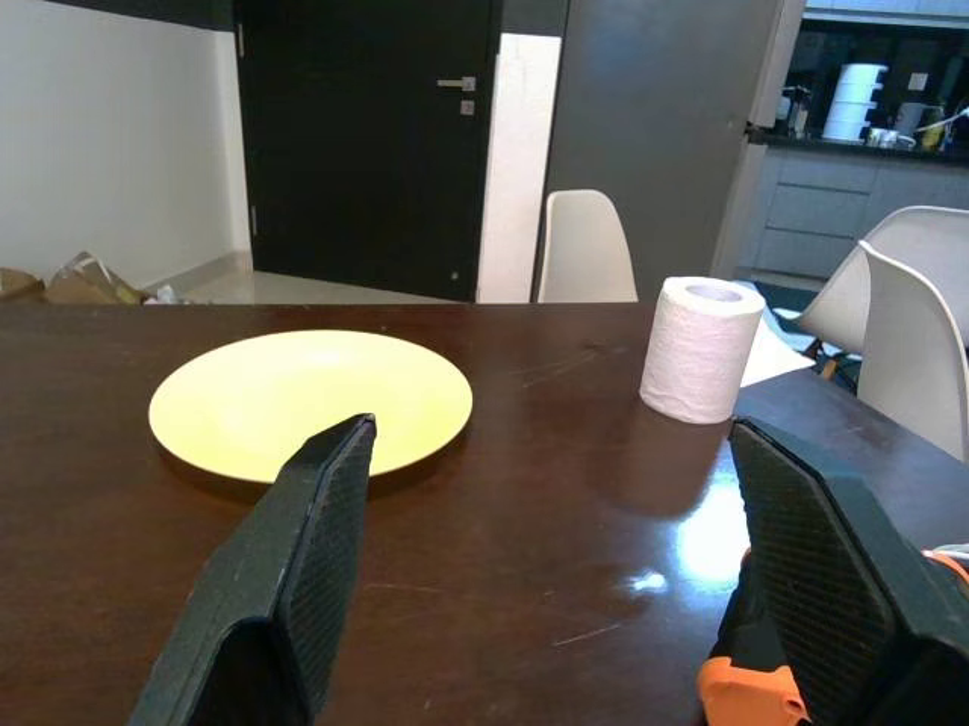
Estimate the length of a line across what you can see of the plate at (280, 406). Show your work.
Real size ≈ 21.1 cm
Opposite edges: (149, 418), (470, 391)
Apparent size = √((470 - 149)² + (418 - 391)²) = 322 px
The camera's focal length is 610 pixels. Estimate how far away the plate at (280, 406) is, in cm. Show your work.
Depth = focal length · real size / apparent size = 610 · 21.1 / 322 = 40.0 cm
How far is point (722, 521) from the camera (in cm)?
36.0
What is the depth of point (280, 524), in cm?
7.3
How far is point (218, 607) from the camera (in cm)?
6.3
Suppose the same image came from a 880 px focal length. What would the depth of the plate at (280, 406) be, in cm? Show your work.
Depth = focal length · real size / apparent size = 880 · 21.1 / 322 = 57.7 cm
